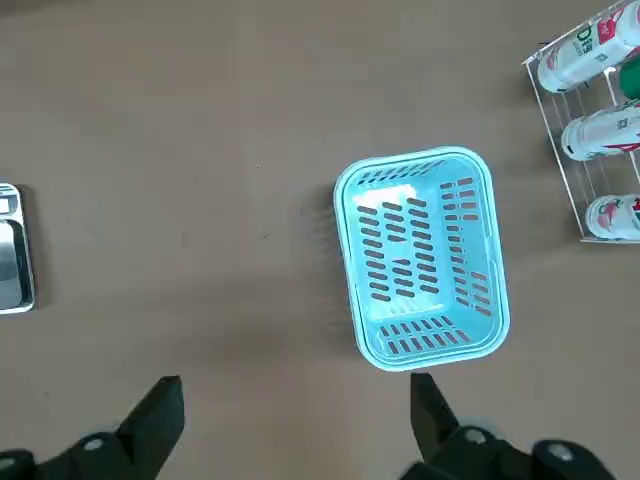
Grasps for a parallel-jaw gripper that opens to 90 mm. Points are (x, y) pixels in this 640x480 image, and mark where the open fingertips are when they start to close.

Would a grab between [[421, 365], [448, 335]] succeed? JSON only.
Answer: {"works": false, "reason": "off_balance"}

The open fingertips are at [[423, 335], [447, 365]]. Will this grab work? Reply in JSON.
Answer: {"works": false, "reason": "off_balance"}

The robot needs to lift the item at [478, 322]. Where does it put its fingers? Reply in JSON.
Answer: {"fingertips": [[319, 233], [370, 250]]}

